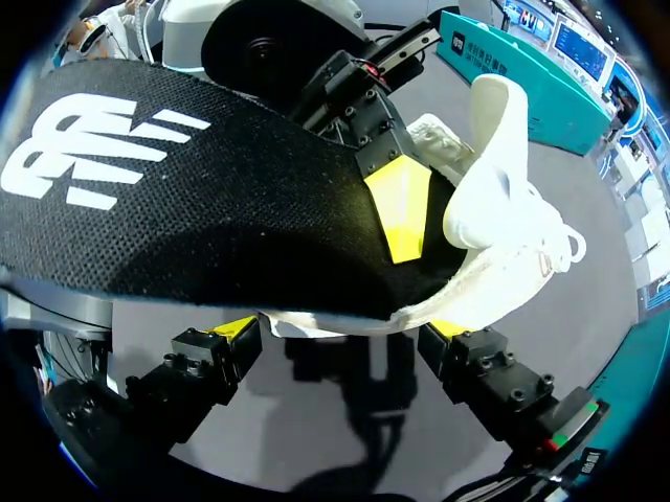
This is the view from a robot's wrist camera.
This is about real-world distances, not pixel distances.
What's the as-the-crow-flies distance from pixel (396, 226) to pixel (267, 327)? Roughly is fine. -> I'd say 15 centimetres.
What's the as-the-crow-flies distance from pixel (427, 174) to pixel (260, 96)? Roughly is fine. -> I'd say 10 centimetres.
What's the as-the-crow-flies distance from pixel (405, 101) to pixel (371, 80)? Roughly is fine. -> I'd say 25 centimetres.
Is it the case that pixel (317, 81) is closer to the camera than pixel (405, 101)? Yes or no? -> Yes
